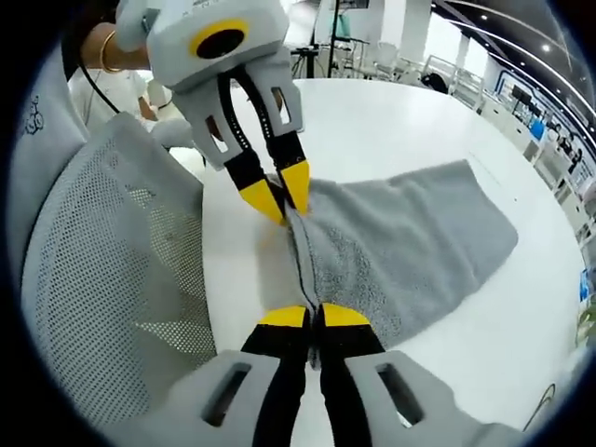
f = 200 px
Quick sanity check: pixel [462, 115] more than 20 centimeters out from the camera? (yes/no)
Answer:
yes
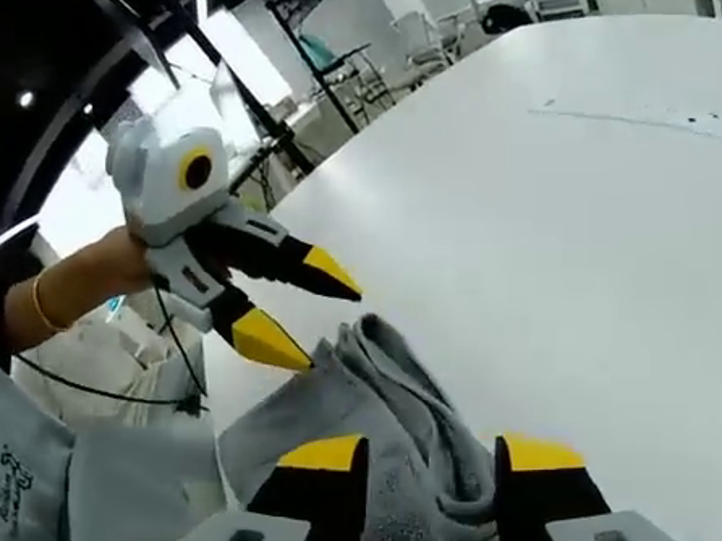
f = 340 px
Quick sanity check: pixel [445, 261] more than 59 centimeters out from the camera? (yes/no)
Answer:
no
